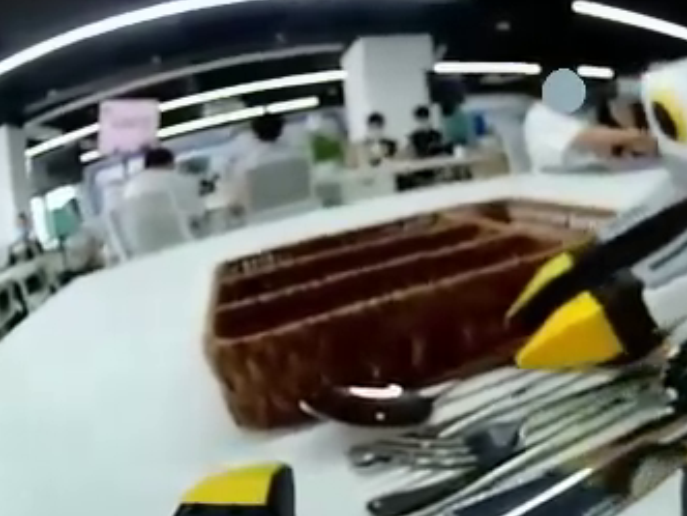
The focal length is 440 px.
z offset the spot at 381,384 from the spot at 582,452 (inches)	3
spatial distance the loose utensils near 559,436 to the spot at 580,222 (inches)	12
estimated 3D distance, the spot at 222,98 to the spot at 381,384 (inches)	184
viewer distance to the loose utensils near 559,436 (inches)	6
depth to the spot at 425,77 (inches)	154
